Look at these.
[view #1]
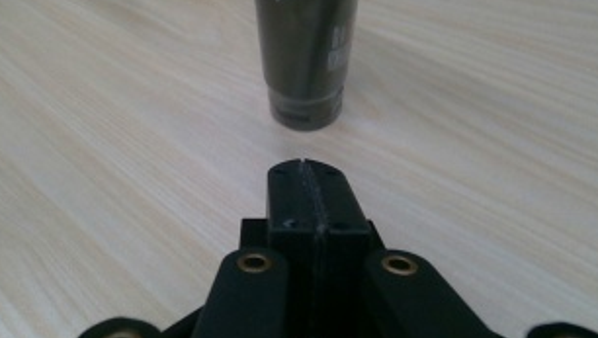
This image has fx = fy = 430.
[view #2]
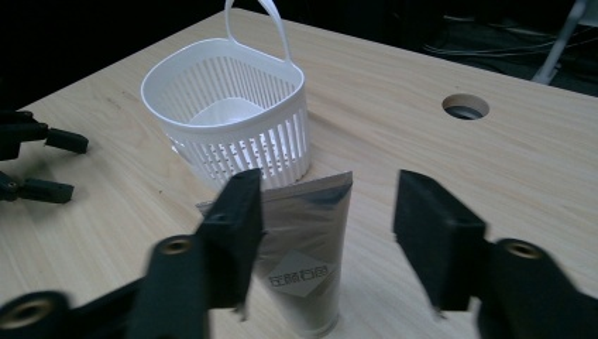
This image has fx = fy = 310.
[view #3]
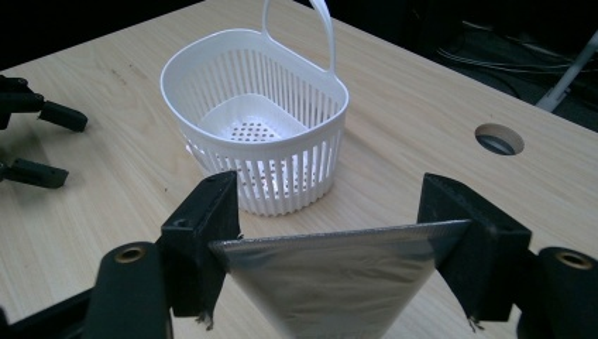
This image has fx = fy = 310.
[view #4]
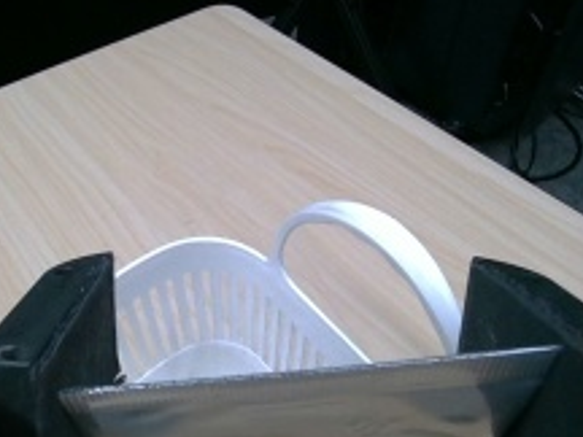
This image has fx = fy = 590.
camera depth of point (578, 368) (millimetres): 72
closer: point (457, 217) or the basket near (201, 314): basket near (201, 314)
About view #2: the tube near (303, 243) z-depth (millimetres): 132
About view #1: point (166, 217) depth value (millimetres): 188
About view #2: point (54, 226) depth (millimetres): 315
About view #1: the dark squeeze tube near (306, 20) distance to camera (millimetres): 159
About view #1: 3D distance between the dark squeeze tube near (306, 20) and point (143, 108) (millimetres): 110
